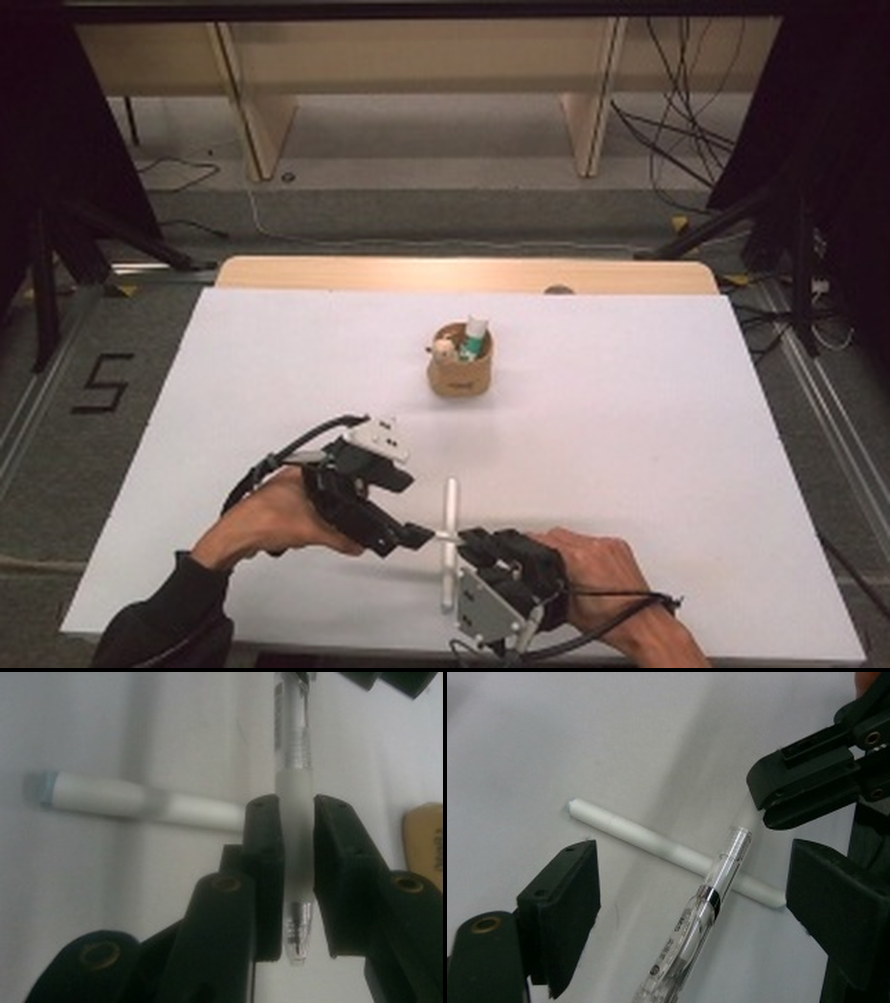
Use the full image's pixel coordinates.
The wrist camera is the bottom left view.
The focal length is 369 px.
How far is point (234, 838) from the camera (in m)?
0.174
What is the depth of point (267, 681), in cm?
21.6
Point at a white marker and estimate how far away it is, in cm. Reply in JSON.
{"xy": [134, 801], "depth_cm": 13.2}
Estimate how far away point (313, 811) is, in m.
0.094
